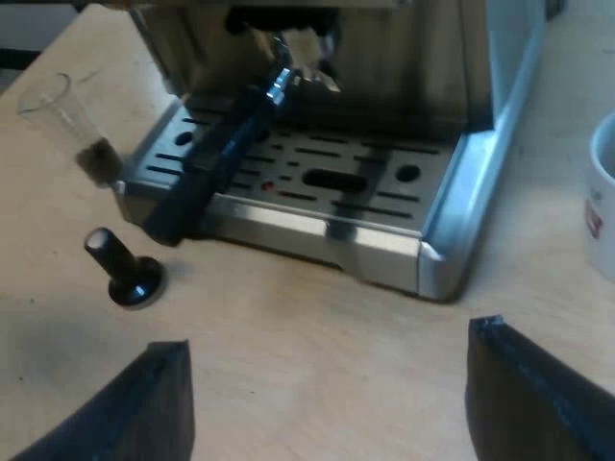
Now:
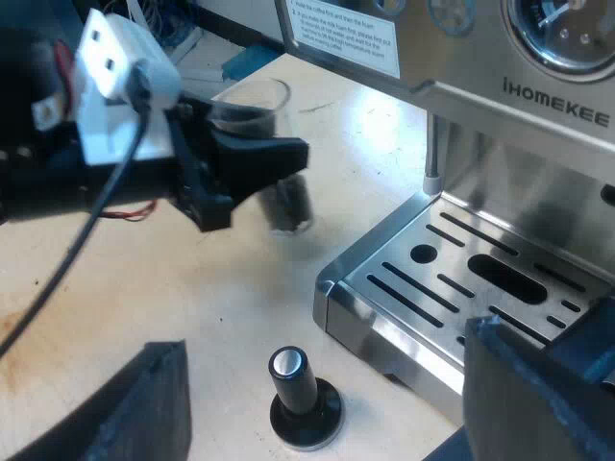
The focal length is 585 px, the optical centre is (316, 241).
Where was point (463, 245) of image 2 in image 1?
[209, 123]
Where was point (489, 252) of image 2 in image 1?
hidden
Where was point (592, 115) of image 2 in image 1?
out of view
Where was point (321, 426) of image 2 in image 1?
[148, 283]
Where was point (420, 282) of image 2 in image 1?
[185, 157]
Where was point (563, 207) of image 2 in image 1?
[258, 67]
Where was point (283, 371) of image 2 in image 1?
[96, 245]
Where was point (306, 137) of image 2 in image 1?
[88, 100]
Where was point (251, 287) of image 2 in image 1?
[73, 222]
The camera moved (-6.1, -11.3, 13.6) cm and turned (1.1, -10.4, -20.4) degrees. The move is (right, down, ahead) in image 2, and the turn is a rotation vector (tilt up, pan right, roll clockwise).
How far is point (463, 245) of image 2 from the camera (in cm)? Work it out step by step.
Same point in image 1: (209, 123)
Lens distortion: small
With the camera's turn undone = (209, 123) rotated by (-1.1, 10.4, 20.4) degrees = (359, 125)
Disparity in y = 125 - 245 = -120 px
Pixels from centre = 125 - 241 = -116 px
Depth = (focal length * move down - pixels from centre * move ahead) / disparity = (585 * (-11.3) - (-116) * 13.6) / (-120) = (-6610.5 - (-1577.6)) / (-120) = -5032.9 / (-120) = 41.9 cm
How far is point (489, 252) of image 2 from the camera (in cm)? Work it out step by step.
Same point in image 1: hidden, so can't triangulate
Depth by eye ~ 41.0 cm
